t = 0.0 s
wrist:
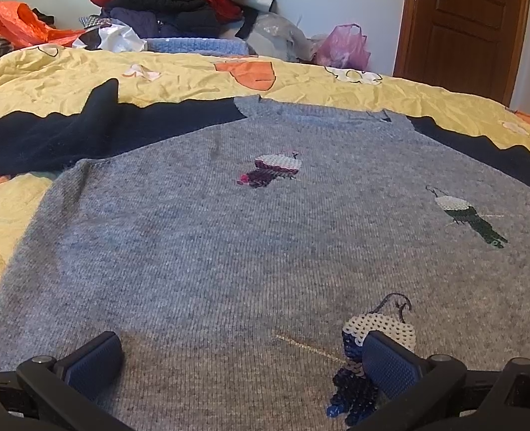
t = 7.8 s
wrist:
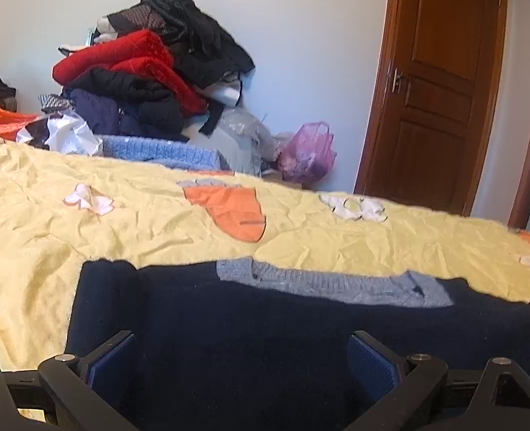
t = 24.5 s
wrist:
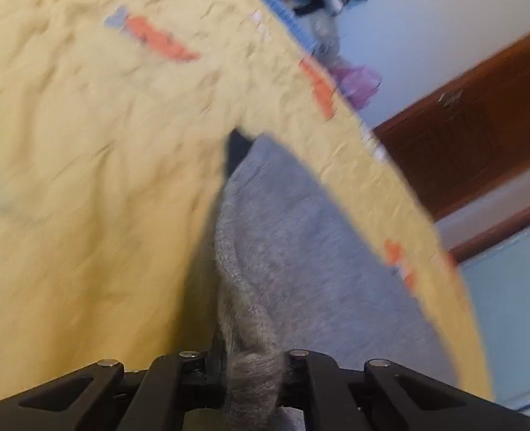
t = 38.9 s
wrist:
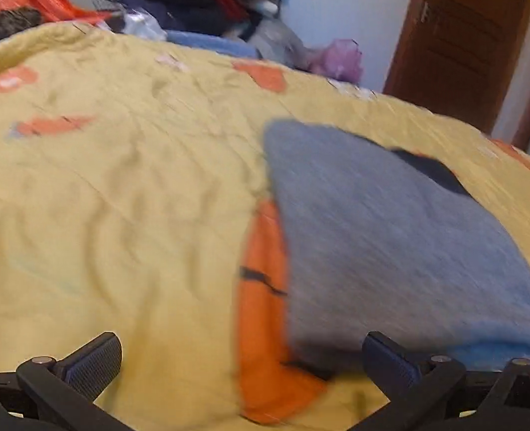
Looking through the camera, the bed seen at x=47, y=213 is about 19.9 centimeters away.
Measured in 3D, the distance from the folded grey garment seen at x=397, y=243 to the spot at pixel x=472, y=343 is 7.3 centimeters.
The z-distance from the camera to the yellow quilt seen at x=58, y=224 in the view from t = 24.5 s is 13.1 centimeters.
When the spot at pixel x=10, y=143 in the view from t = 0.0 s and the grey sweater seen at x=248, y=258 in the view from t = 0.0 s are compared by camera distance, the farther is the spot at pixel x=10, y=143 in the view from t = 0.0 s.
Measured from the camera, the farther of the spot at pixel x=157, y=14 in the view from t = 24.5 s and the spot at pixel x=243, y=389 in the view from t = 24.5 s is the spot at pixel x=157, y=14 in the view from t = 24.5 s.
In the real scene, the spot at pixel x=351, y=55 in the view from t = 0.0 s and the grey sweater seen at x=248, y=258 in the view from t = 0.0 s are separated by 188.7 centimeters, point to point.
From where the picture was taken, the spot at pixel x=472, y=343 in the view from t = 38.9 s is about 17.1 centimeters away.
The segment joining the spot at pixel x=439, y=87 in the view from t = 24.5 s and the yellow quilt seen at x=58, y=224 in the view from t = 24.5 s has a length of 253.9 centimeters.
